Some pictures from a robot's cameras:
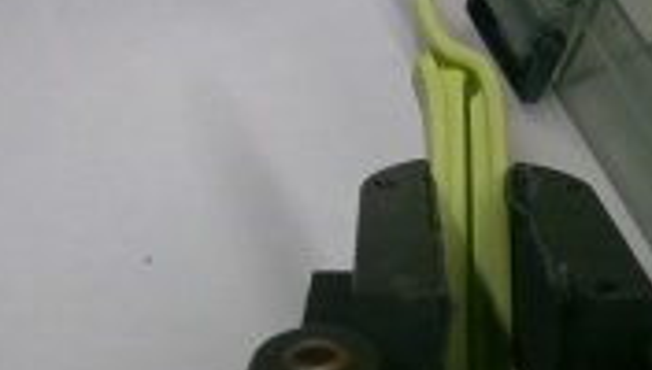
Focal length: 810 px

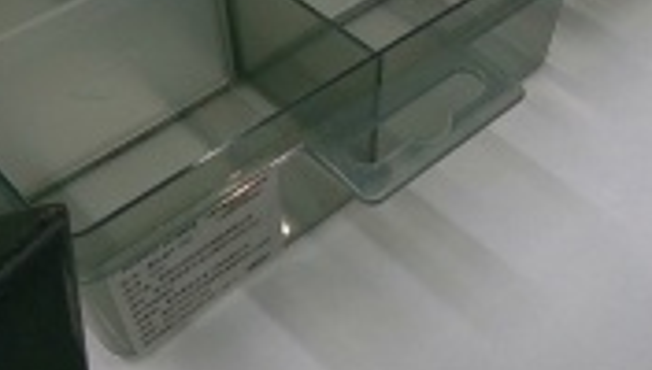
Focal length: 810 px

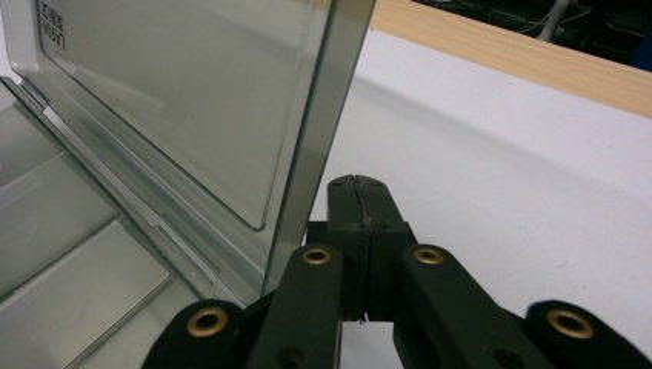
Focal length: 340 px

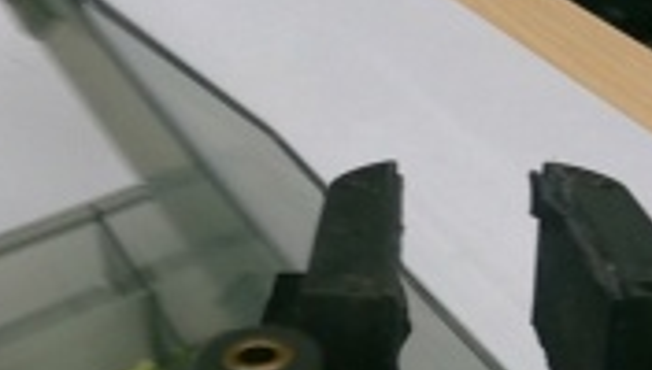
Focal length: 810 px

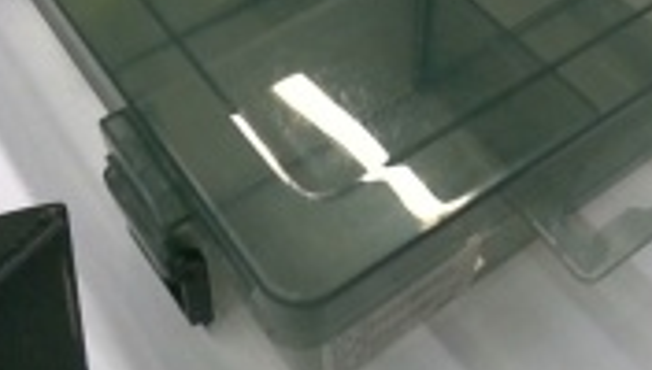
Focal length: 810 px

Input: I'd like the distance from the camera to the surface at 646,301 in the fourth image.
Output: The depth is 7.1 cm.
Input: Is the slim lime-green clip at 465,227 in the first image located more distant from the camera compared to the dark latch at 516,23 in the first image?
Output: no
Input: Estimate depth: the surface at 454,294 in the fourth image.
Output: The depth is 32.6 cm.
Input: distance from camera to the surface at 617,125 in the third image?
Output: Its depth is about 17.5 cm.
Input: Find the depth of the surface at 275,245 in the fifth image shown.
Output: 12.1 cm, roughly.
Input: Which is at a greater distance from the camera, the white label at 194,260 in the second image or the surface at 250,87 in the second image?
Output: Farther: the surface at 250,87 in the second image
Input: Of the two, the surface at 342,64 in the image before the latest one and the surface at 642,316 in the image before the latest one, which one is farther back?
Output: The surface at 342,64 in the image before the latest one, by depth.
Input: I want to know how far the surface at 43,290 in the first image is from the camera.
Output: That's 16.4 cm.
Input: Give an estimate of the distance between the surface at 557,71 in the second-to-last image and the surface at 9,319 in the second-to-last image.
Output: Close to 30.7 cm.
